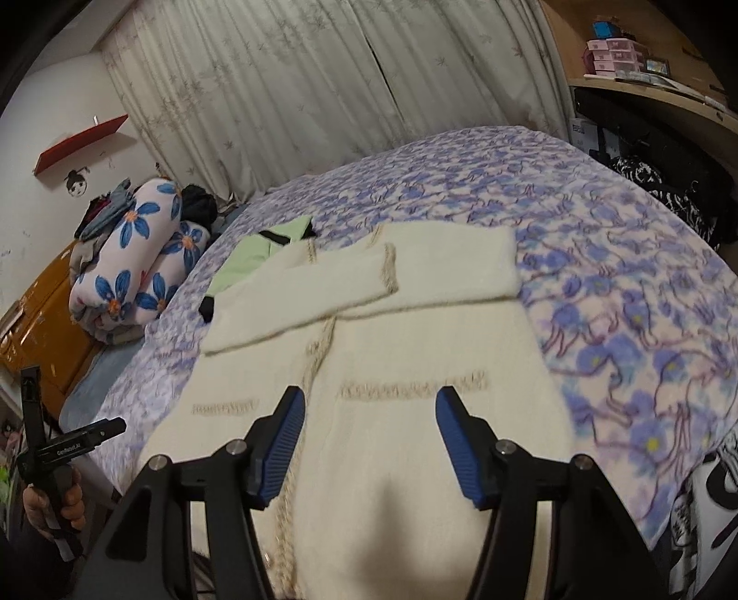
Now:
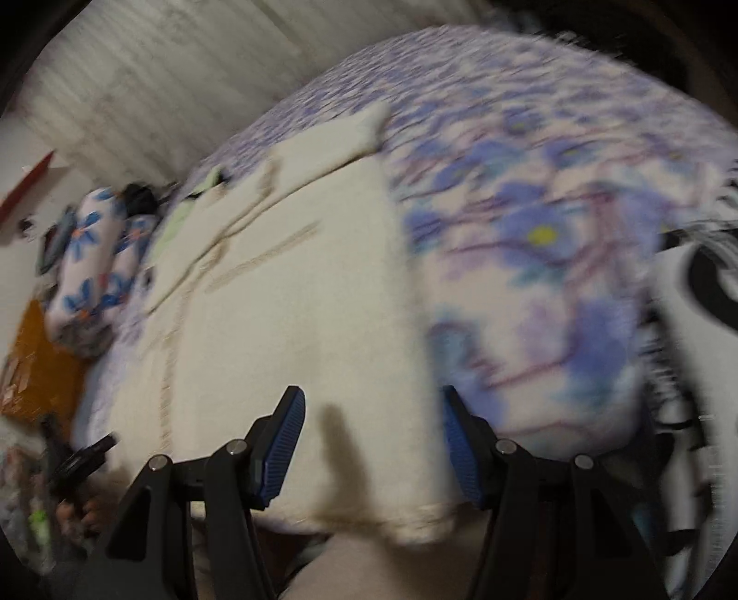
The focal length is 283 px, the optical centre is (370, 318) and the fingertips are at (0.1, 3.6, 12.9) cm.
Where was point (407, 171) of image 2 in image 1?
[552, 340]
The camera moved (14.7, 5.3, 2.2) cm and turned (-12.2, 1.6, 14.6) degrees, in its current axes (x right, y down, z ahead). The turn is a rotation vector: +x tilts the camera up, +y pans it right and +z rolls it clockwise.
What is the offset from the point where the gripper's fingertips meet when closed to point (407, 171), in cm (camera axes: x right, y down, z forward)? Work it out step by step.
In image 1: (552, 340)
Lens distortion: too large to triangulate
Estimated depth ≈ 23.2 cm
Right of the camera ≈ 3.4 cm
Down from the camera ≈ -13.3 cm
Offset = (right, down, depth) - fingertips = (3.4, -13.3, 23.2) - (0.1, 3.6, 12.9) = (3.3, -16.9, 10.3) cm
Is that point where the fingertips would close? no
